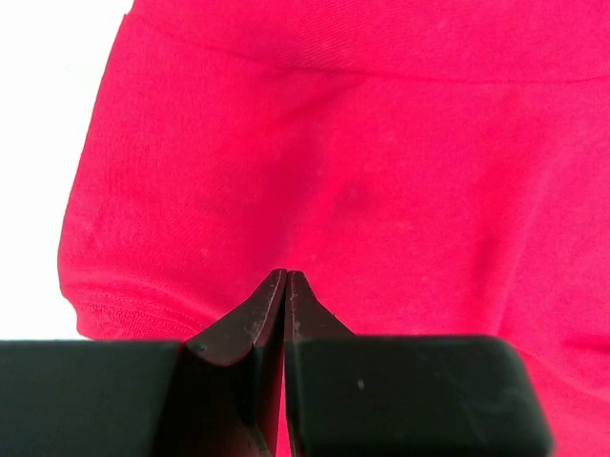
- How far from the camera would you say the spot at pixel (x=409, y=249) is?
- 19 cm
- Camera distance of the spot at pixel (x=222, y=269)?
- 18 cm
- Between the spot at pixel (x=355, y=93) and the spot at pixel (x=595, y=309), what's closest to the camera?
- The spot at pixel (x=355, y=93)
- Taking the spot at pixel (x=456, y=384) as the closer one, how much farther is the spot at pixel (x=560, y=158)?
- 14 cm
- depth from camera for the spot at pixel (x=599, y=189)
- 19 cm
